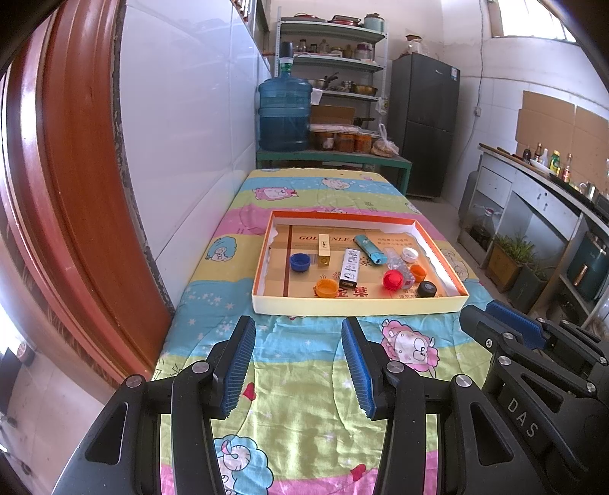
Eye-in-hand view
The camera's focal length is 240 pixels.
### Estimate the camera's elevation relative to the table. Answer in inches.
9.0 inches

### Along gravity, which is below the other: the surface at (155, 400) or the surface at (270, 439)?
the surface at (270, 439)

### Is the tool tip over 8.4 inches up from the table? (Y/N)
N

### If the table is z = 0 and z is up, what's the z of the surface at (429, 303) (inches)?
0.9 inches

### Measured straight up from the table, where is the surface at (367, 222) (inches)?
0.7 inches

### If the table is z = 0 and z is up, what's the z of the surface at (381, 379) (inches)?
5.9 inches

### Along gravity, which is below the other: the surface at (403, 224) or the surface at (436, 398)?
the surface at (403, 224)

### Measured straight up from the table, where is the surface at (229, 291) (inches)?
0.0 inches

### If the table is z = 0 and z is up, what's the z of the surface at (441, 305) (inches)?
0.7 inches

